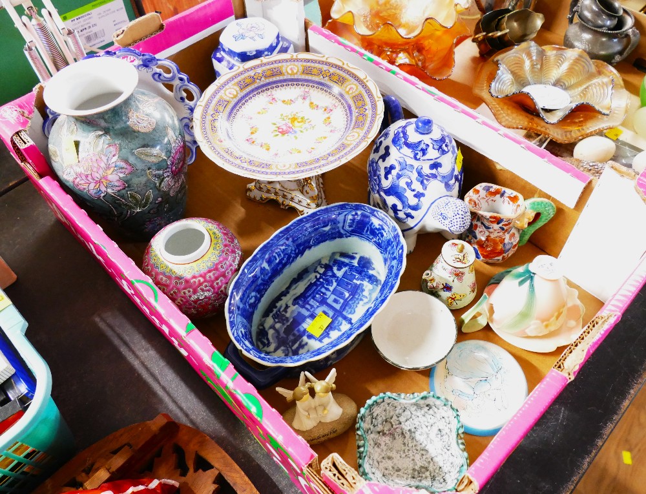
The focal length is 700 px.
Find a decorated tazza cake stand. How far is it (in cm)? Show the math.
Location: (287, 124)
Edges: (198, 142), (382, 104)
Size in pixels = sqrt((382 - 198)^2 + (142 - 104)^2) = 188 px
Physical size: about 21.9 cm
Distance = focal length * physical size / size in pixels = 700 * 21.9 / 188 = 81.5 cm
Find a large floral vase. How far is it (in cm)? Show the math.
Location: (125, 162)
Edges: (61, 115), (183, 210)
Size in pixels = sqrt((183 - 61)^2 + (210 - 115)^2) = 155 px
Physical size: about 16.3 cm
Distance = focal length * physical size / size in pixels = 700 * 16.3 / 155 = 73.6 cm
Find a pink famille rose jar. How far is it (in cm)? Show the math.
Location: (194, 264)
Edges: (182, 220), (207, 316)
Size in pixels = sqrt((207 - 182)^2 + (316 - 220)^2) = 99 px
Physical size: about 10.4 cm
Distance = focal length * physical size / size in pixels = 700 * 10.4 / 99 = 73.5 cm
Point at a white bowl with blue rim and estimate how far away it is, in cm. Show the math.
Location: (312, 290)
Edges: (235, 367), (387, 216)
Size in pixels = sqrt((387 - 235)^2 + (367 - 216)^2) = 214 px
Physical size: about 23.5 cm
Distance = focal length * physical size / size in pixels = 700 * 23.5 / 214 = 76.9 cm
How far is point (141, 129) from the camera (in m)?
0.73
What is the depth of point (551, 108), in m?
0.88
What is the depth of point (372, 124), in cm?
77.4
